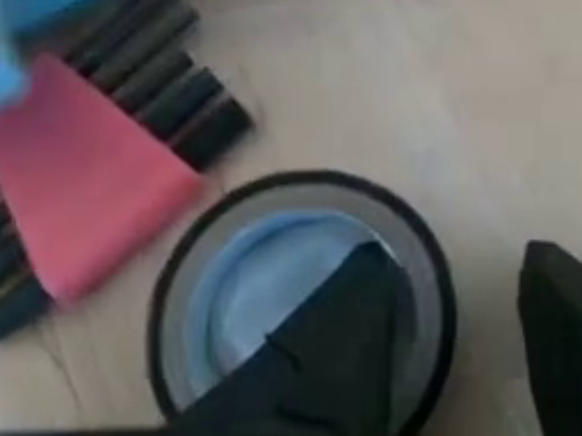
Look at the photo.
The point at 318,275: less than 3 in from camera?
No.
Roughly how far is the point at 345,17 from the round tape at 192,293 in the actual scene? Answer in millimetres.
53 mm.
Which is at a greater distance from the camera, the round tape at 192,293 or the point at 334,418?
The round tape at 192,293.
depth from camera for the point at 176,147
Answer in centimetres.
12 cm.
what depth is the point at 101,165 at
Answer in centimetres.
12 cm.
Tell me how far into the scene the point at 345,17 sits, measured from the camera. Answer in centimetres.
12 cm.
